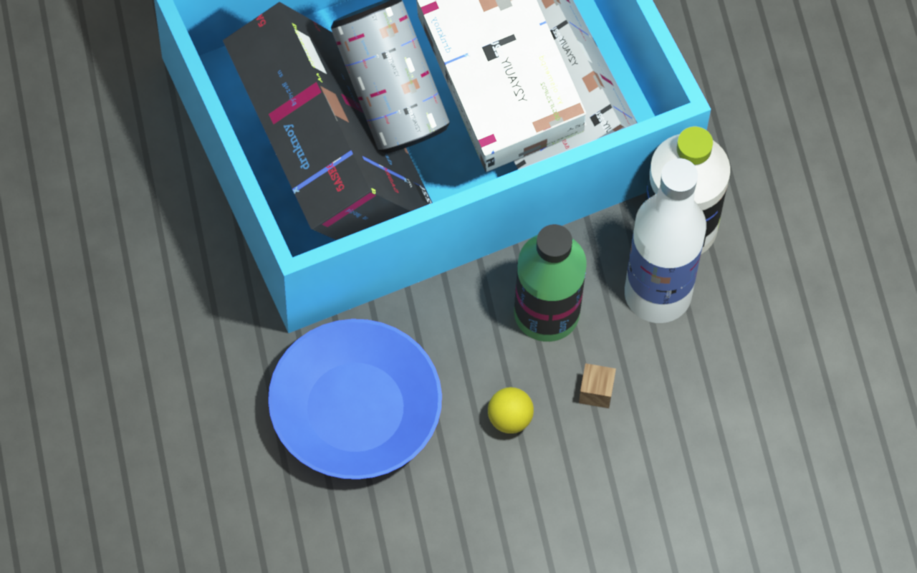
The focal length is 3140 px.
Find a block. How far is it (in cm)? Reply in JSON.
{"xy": [597, 385], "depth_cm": 271.1}
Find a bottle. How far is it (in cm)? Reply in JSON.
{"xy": [666, 247], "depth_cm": 263.4}
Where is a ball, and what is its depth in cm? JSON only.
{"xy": [510, 410], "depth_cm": 268.8}
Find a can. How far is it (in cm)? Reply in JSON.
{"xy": [390, 75], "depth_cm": 267.6}
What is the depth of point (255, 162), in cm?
282.2
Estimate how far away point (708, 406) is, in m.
2.73
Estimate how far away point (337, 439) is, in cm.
271.0
